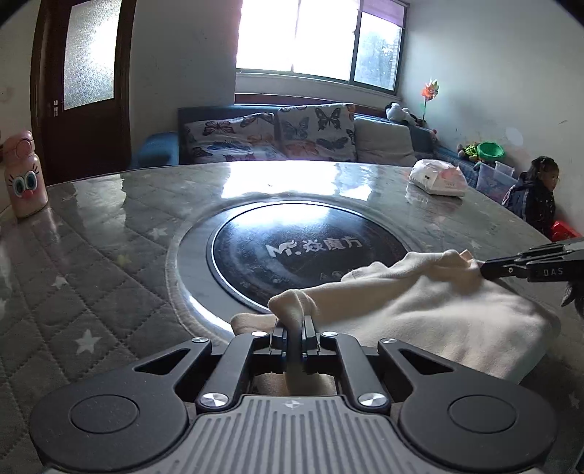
The point at (296, 106) — depth?
A: 2.5 feet B: 1.2 feet C: 5.6 feet
C
The point at (314, 58) — depth?
A: 12.8 feet B: 21.8 feet C: 7.5 feet
C
The point at (457, 242) — depth?
A: 2.4 feet B: 1.1 feet C: 0.5 feet
B
The point at (341, 62) — depth?
A: 1.3 feet B: 4.3 feet C: 7.8 feet D: 2.4 feet
C
The point at (223, 141) — depth?
A: 2.5 feet B: 5.1 feet C: 10.5 feet D: 21.4 feet
B
dist the point at (341, 62) to the point at (223, 141)?
A: 16.2 feet B: 10.0 feet C: 6.2 feet
C
